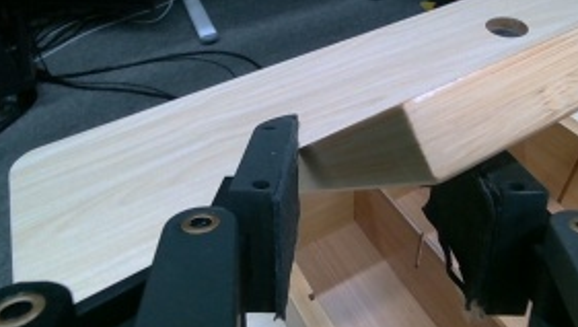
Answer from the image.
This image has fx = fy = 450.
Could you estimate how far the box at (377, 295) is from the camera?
That's 30.1 centimeters.
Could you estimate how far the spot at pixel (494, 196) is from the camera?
That's 7.5 centimeters.
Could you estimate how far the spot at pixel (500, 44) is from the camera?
That's 49.2 centimeters.
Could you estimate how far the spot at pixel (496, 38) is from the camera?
That's 50.2 centimeters.
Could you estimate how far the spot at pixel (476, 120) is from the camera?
That's 7.2 centimeters.
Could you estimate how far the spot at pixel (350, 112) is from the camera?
That's 43.6 centimeters.
